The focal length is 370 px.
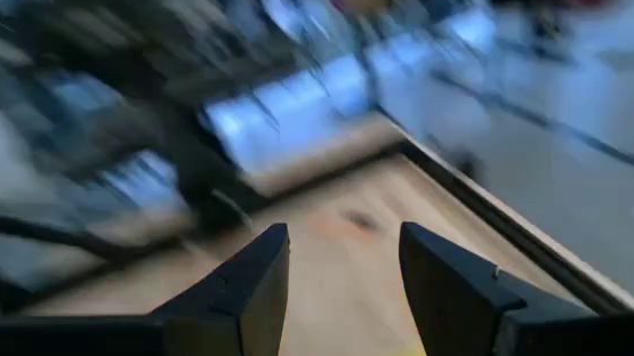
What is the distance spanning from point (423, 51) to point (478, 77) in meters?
0.666

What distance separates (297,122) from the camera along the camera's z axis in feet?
9.687

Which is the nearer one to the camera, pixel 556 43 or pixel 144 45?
pixel 144 45

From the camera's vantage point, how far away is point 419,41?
130.78 inches

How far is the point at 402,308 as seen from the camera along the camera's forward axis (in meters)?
0.442

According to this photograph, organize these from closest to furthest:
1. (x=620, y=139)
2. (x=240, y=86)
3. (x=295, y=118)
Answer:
(x=240, y=86), (x=620, y=139), (x=295, y=118)

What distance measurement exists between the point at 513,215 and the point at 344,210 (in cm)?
25.2

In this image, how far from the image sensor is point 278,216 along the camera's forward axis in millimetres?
660

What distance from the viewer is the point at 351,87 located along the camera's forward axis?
128.69 inches

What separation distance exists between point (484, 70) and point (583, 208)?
1.720 meters

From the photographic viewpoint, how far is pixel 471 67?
3.075 metres

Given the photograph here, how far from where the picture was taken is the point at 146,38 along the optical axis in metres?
0.276

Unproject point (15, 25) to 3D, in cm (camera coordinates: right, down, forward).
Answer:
(-18.7, -9.5, 22.5)

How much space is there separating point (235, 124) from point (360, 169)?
267.6 cm

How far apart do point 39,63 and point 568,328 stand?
0.293 meters

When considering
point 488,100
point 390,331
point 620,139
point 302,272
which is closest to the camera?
point 390,331

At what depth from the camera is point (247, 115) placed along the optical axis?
330.2 cm

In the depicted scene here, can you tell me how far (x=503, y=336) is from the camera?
2.27 inches

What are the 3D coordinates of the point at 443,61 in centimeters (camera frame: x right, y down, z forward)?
(114.9, -106.2, 334.1)

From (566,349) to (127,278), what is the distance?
2.272ft

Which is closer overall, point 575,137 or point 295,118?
point 575,137

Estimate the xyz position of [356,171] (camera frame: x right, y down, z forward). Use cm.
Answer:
(7.5, -1.2, 69.8)
